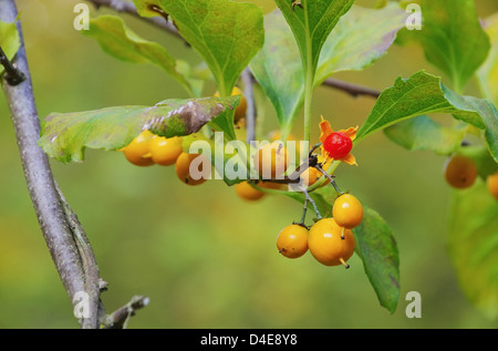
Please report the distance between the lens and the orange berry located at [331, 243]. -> 16.6 centimeters
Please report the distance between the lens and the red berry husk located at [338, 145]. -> 17.5 centimeters
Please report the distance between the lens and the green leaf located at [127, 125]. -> 16.1 centimeters
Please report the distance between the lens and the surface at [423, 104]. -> 17.3 centimeters
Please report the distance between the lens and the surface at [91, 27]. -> 20.7 centimeters
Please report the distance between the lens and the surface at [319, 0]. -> 17.2 centimeters
